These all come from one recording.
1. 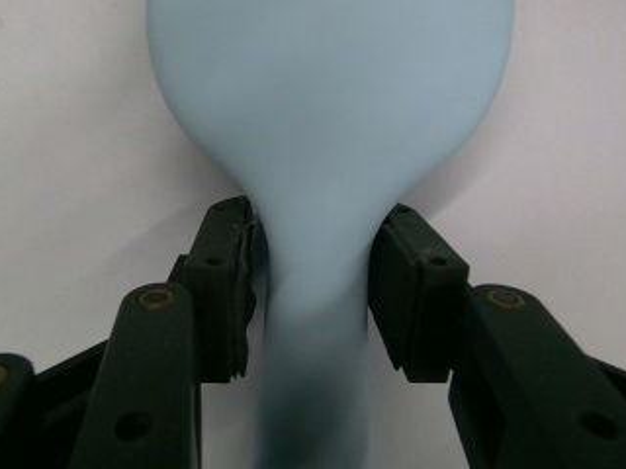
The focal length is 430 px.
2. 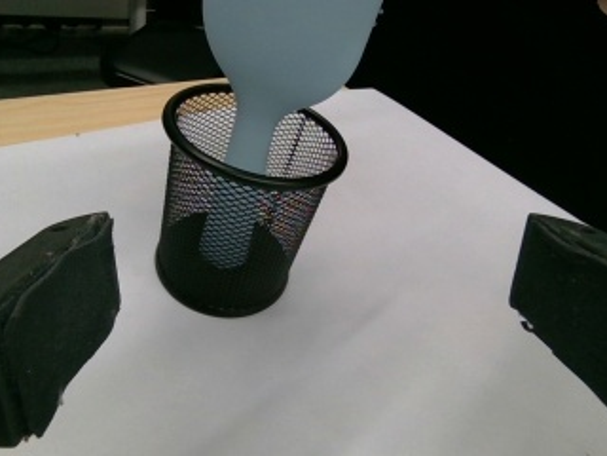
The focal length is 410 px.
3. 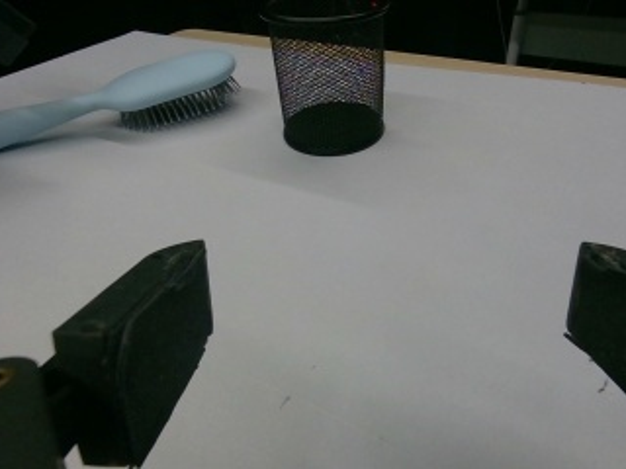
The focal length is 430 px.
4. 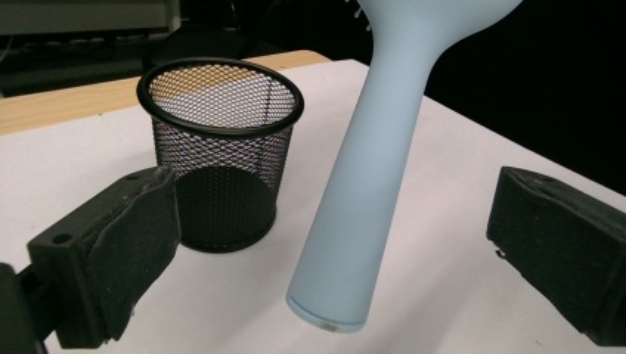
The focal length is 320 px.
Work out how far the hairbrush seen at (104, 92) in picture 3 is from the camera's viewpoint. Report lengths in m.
Roughly 0.378m from the viewpoint.
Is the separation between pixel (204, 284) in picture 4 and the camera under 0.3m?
Yes.
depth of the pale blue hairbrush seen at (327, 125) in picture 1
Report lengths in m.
About 0.074m.
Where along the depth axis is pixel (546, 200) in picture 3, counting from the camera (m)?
0.258m.
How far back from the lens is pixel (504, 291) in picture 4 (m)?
Somewhere near 0.237m.
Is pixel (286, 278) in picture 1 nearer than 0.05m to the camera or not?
No.
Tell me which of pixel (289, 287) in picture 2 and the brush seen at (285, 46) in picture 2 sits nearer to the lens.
The brush seen at (285, 46) in picture 2 is in front.
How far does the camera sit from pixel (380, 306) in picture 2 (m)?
It's 0.272m away.
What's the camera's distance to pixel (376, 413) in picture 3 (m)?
0.170m, roughly.
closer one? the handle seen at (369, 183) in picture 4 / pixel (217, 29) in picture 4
The handle seen at (369, 183) in picture 4.
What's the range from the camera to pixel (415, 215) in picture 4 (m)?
About 0.280m.
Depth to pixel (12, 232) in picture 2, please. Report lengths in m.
About 0.229m.
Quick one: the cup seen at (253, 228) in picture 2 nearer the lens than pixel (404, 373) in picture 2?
Yes.
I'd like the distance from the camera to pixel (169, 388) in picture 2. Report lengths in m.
0.193m or so.
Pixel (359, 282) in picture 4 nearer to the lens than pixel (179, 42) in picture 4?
Yes.
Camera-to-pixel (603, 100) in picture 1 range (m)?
0.121m from the camera.
